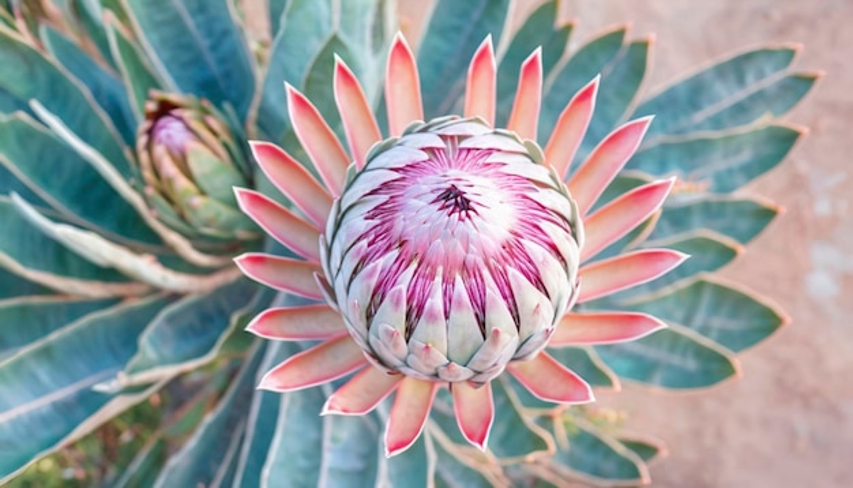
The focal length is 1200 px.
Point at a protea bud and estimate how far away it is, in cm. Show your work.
Position in the image: (453, 251)
Edge pixels: (409, 374), (496, 131)
Span in pixels = sqrt((496 - 409)^2 + (374 - 131)^2) = 258 px
Physical span ≈ 9.8 cm
Depth = focal length * physical span / span in pixels = 1200 * 9.8 / 258 = 45.6 cm
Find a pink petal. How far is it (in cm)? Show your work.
Position in the image: (602, 327)
Edge pixels: (553, 333), (664, 323)
Span in pixels = sqrt((664 - 553)^2 + (333 - 323)^2) = 111 px
Physical span ≈ 4.7 cm
Depth = focal length * physical span / span in pixels = 1200 * 4.7 / 111 = 50.8 cm
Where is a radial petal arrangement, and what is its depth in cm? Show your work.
Position in the image: (446, 248)
Edge pixels: (245, 273), (654, 211)
Span in pixels = sqrt((654 - 245)^2 + (273 - 211)^2) = 414 px
Physical span ≈ 16.2 cm
Depth = focal length * physical span / span in pixels = 1200 * 16.2 / 414 = 47.0 cm
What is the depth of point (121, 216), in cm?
62.6
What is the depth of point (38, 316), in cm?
62.8
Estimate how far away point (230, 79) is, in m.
0.644
